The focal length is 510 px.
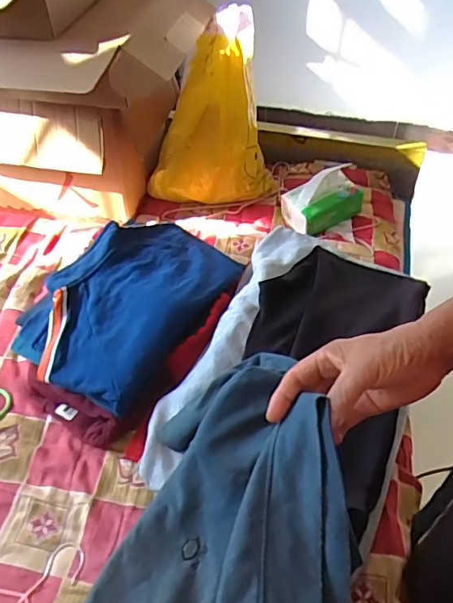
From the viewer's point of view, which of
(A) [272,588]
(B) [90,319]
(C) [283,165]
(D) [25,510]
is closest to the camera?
(A) [272,588]

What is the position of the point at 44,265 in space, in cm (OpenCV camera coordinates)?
(-35.4, -6.9, 98.6)

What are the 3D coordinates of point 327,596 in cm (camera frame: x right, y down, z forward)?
(8.2, 24.1, 41.5)

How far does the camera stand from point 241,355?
2.364 feet

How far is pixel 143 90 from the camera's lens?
76.2 centimetres

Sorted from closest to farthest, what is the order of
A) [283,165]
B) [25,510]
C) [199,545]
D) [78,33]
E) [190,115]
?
[199,545]
[25,510]
[78,33]
[190,115]
[283,165]

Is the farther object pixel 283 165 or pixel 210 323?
pixel 283 165

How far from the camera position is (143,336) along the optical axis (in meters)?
0.726

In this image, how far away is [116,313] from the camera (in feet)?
2.486

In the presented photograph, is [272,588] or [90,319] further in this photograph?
[90,319]

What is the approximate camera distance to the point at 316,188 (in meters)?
1.024

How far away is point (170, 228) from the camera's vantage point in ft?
3.046

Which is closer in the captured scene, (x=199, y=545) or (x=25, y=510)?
(x=199, y=545)

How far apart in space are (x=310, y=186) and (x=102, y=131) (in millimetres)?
424

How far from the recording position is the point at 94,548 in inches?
25.35

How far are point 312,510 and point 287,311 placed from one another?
379mm

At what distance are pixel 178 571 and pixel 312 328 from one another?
36.1 cm

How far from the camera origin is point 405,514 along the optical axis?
0.672m

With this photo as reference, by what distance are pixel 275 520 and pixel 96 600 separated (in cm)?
27.9

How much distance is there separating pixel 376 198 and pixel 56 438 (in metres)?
0.856

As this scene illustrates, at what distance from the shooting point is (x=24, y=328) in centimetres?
78.9

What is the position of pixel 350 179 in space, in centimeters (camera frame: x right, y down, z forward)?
(27.8, -27.5, 114.2)
